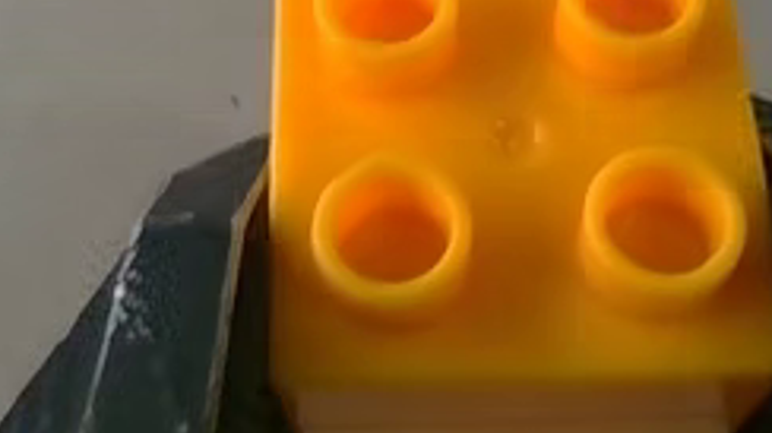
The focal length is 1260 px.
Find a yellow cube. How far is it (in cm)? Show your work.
Location: (517, 207)
Endpoints: (270, 225), (770, 214)
Size in the image = sqrt((770 - 270)^2 + (225 - 214)^2) = 500 px
True size ≈ 3.3 cm
Depth = focal length * true size / size in the image = 1260 * 3.3 / 500 = 8.3 cm
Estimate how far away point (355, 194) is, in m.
0.082
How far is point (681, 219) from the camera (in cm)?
8.2
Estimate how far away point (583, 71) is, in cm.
8.8
